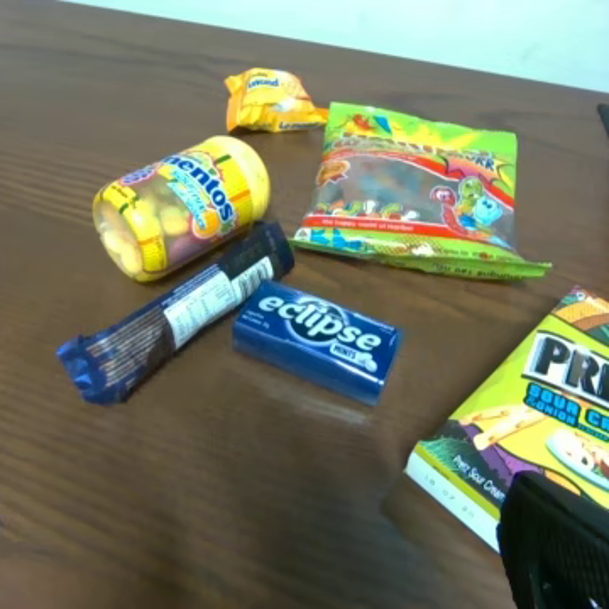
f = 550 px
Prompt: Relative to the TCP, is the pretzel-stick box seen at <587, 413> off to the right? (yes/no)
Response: yes

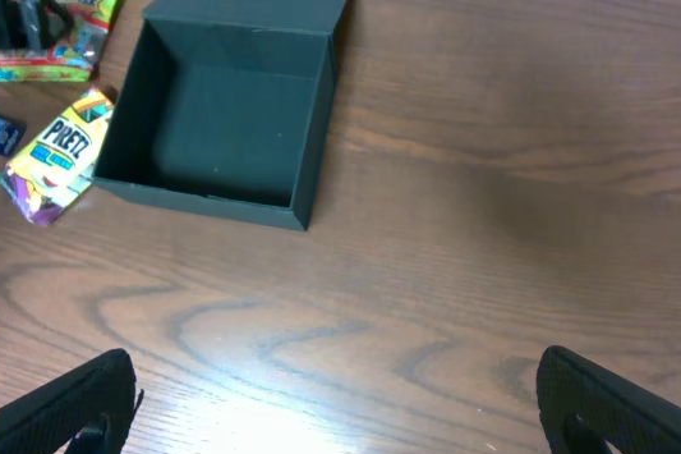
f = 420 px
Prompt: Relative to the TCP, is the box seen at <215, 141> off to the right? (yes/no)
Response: no

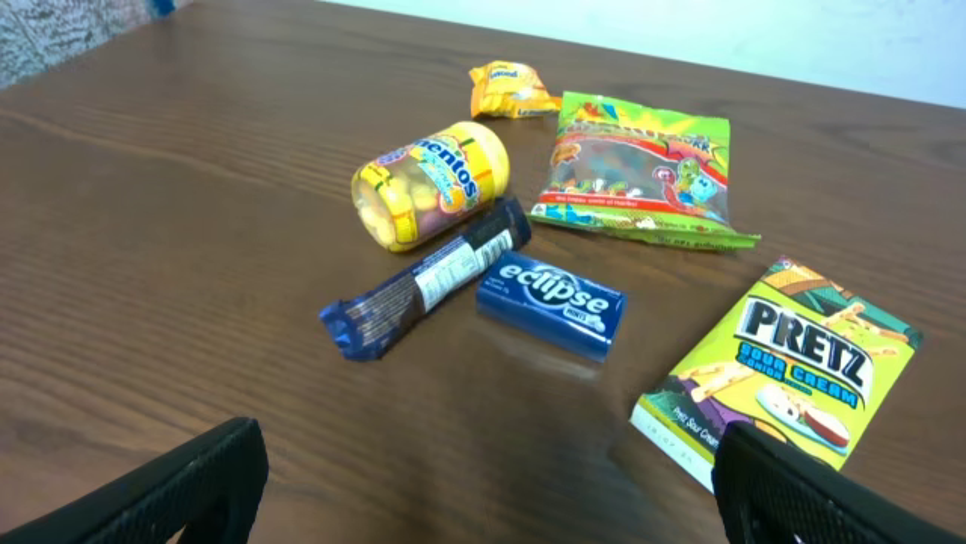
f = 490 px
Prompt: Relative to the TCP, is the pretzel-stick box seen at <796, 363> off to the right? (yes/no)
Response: yes

